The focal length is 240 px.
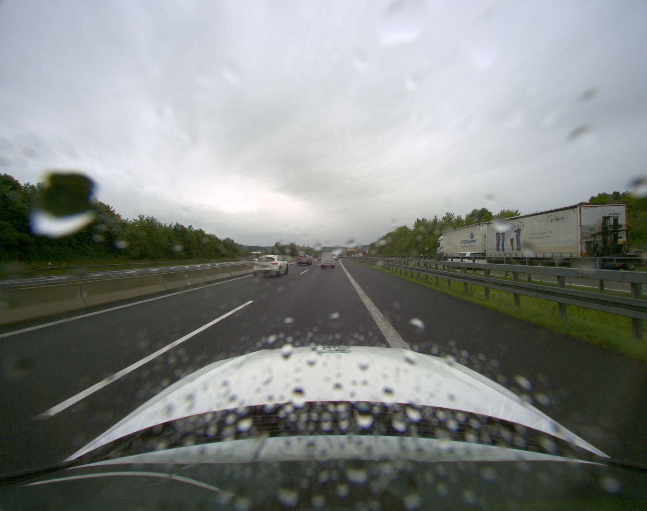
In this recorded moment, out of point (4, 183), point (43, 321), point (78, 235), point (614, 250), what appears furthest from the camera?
point (78, 235)

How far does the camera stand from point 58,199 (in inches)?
1401

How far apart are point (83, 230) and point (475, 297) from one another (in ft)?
170

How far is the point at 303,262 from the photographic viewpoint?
36.6m

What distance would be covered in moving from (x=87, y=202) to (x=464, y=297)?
54396 millimetres

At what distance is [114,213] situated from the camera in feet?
162

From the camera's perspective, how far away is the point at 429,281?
45.2 ft

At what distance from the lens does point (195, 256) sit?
76.0 metres

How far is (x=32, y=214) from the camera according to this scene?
1206 inches

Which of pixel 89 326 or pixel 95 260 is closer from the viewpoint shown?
pixel 89 326

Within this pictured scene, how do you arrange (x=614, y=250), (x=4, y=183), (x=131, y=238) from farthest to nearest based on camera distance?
(x=131, y=238) > (x=4, y=183) > (x=614, y=250)

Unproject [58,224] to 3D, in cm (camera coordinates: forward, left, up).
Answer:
(3501, 3906, 423)

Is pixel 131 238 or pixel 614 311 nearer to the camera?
pixel 614 311

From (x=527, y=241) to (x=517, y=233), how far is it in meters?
1.25

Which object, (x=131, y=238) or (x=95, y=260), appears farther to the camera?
(x=131, y=238)

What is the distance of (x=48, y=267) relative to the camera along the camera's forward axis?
3105 centimetres

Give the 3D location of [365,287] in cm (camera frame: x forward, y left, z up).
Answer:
(1133, -175, -154)

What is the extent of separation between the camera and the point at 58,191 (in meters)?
37.5

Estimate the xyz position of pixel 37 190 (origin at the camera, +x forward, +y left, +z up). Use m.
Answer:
(34.12, 40.97, 8.85)

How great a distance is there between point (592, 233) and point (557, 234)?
6.78 feet

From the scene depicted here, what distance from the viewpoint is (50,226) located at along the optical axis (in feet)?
113

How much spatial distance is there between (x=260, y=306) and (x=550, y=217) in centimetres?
1864

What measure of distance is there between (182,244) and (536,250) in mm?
76353
